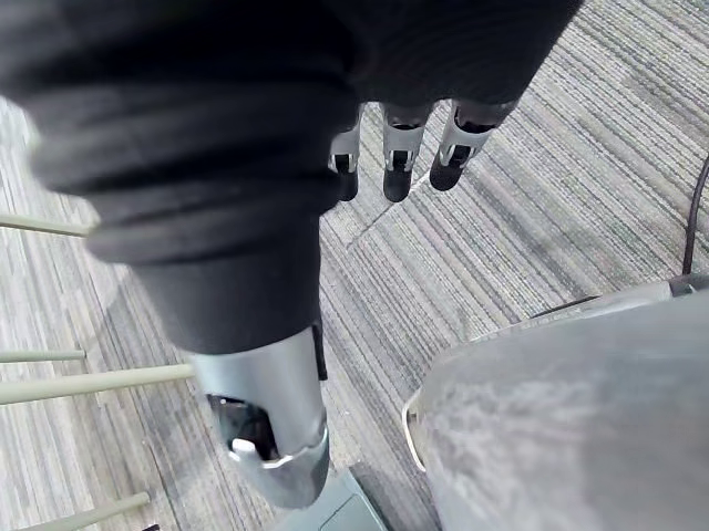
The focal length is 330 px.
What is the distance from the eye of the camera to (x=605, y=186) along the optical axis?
1.218 ft

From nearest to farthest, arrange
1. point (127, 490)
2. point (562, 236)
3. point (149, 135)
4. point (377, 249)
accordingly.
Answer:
point (149, 135) < point (562, 236) < point (377, 249) < point (127, 490)

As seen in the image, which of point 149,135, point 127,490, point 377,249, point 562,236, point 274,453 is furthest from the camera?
point 127,490

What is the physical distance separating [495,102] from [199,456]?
30.58 inches

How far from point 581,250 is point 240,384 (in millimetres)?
426

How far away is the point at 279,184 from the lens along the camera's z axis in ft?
0.177

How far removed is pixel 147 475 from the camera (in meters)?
0.728

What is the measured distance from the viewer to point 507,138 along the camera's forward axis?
429 millimetres

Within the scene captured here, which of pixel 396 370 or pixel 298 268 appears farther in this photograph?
pixel 396 370

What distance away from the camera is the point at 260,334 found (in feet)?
0.201

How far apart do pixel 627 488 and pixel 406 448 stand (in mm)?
398

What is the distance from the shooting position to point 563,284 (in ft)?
1.255

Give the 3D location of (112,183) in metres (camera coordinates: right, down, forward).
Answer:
(-0.034, -0.014, 0.049)

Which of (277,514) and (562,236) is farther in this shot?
(277,514)

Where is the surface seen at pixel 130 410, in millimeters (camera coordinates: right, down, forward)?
(-506, 311, 777)

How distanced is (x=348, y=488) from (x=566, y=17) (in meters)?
0.504

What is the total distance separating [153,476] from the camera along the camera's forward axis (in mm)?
721

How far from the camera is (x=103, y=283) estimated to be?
868 millimetres

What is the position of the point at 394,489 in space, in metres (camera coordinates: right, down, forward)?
(0.068, 0.296, 0.466)

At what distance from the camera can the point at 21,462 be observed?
3.309 feet

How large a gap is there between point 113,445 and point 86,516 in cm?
19.4

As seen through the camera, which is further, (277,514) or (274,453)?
(277,514)

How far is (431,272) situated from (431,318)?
0.063 m
